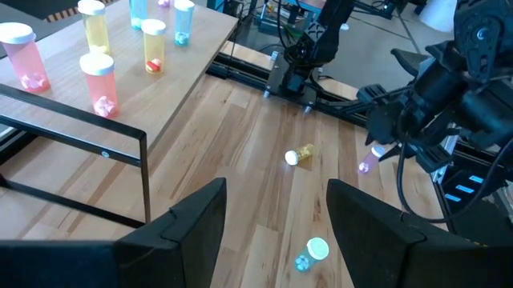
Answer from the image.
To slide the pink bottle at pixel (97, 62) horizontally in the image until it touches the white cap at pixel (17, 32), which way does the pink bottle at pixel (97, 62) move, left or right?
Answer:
left
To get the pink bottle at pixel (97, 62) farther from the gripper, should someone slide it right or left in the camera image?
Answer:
left
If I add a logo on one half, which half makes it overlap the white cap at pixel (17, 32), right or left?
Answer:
left
